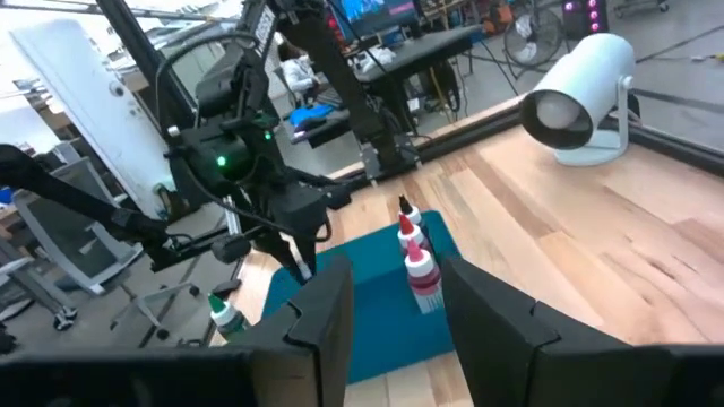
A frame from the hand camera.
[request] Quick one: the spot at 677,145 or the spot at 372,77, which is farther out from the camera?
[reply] spot at 372,77
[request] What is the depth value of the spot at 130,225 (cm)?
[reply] 84.7
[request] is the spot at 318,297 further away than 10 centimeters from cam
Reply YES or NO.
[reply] NO
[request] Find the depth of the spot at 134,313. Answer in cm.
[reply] 266.6
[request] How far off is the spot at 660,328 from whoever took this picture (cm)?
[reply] 31.9
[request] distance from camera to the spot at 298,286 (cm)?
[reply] 54.9
